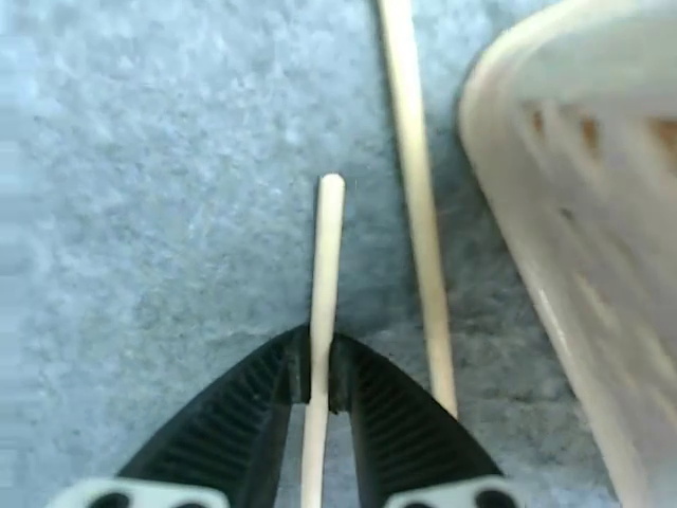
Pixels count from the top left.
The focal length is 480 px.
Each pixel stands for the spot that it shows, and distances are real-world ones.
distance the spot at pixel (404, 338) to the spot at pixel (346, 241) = 1.2 in.
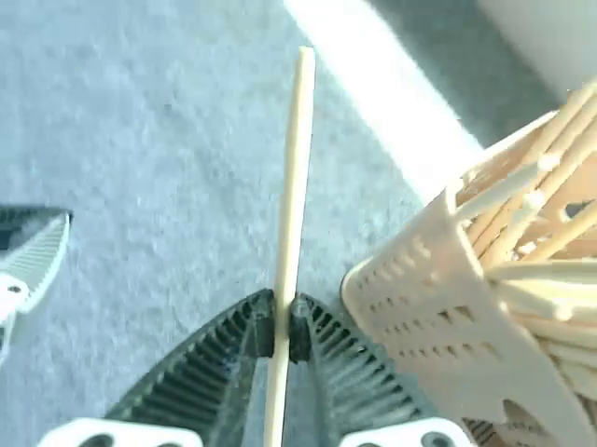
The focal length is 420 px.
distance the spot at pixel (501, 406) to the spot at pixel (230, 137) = 9.6 in.
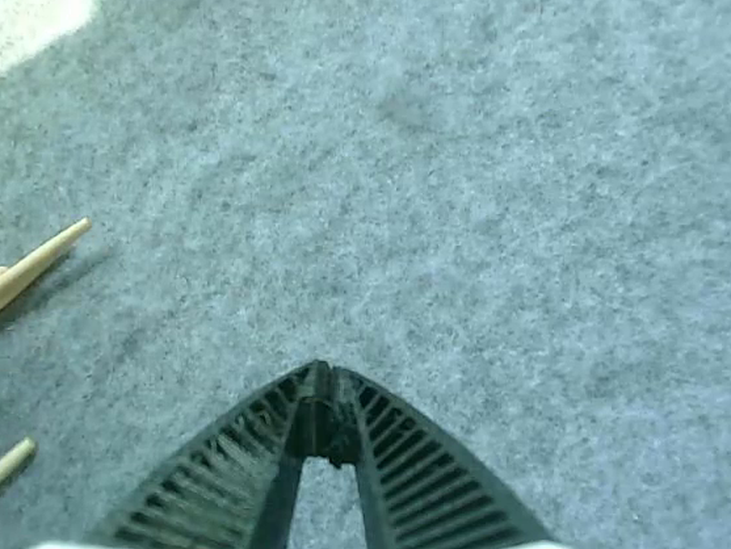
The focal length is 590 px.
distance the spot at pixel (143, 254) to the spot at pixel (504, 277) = 4.7 in.
